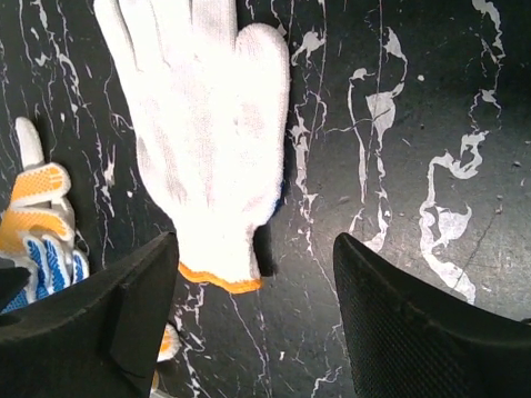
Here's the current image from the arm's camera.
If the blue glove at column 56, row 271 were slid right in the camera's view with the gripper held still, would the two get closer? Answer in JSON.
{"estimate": "yes"}
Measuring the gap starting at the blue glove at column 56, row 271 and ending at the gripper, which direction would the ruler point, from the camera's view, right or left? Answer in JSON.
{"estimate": "right"}
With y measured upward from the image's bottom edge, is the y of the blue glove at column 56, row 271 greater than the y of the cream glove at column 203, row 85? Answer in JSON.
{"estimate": "no"}
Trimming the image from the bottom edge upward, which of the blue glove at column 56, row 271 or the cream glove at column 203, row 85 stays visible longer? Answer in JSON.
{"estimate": "the cream glove"}
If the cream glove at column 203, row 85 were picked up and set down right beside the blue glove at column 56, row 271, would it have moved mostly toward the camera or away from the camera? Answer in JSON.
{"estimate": "away from the camera"}
